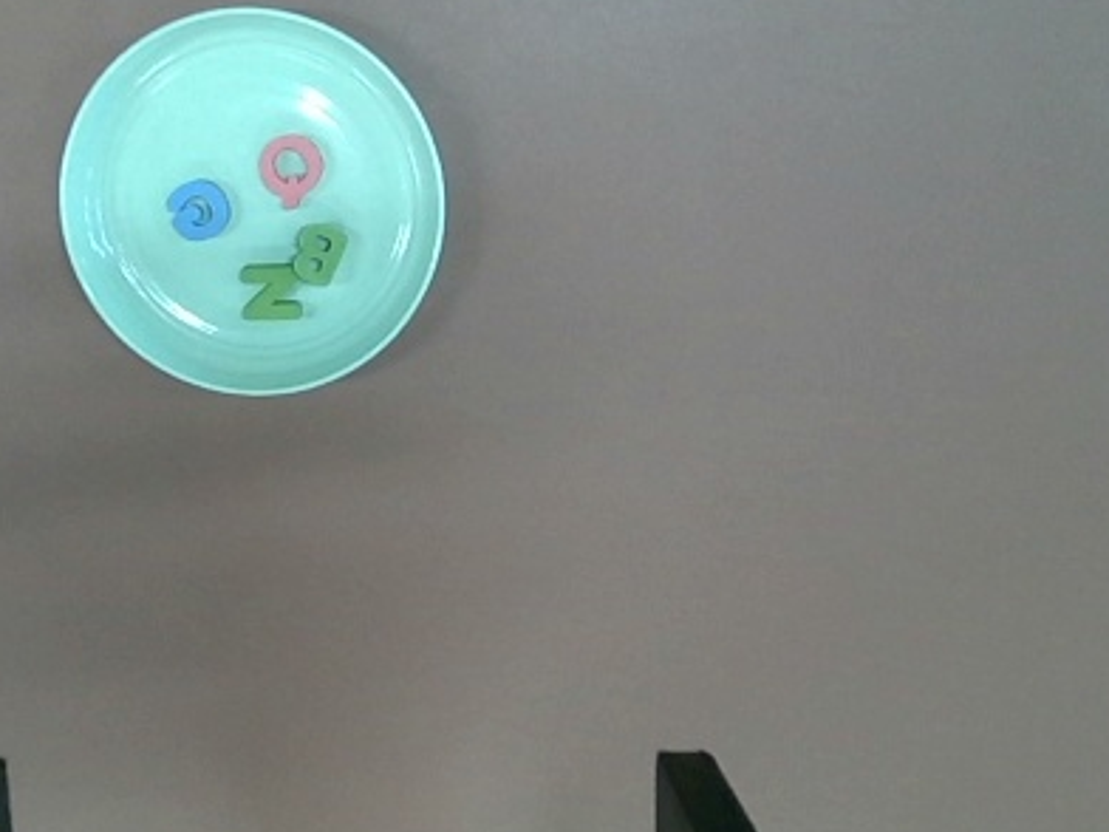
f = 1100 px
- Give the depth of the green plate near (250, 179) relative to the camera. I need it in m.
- 0.582 m
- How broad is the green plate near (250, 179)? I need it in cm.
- 19.9 cm
